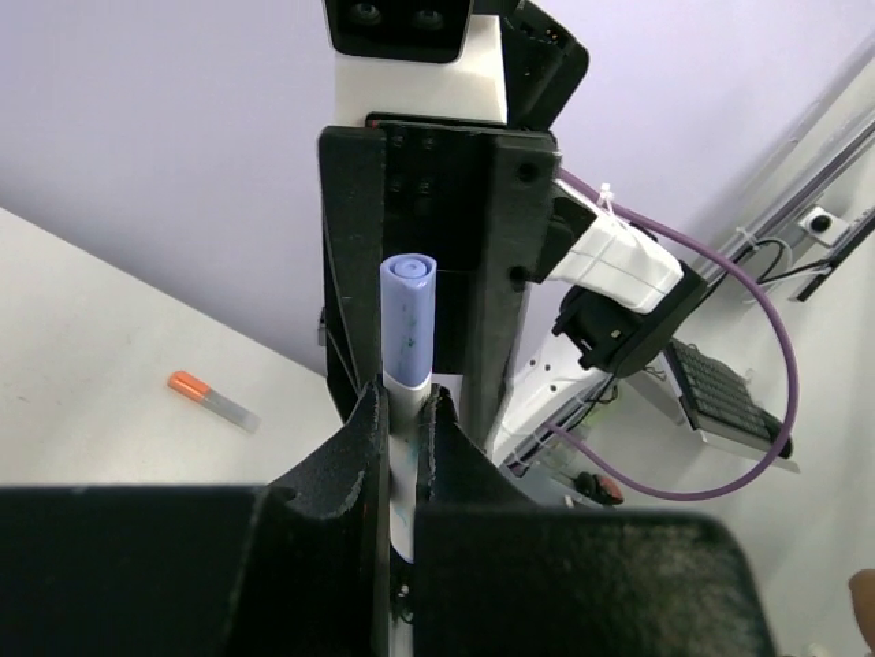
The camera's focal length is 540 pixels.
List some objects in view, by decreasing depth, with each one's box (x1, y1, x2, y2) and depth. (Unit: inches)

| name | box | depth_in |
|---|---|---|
| black computer mouse | [760, 408, 793, 459] | 36.5 |
| black keyboard | [664, 339, 777, 450] | 30.6 |
| orange and gray marker | [168, 371, 260, 433] | 24.9 |

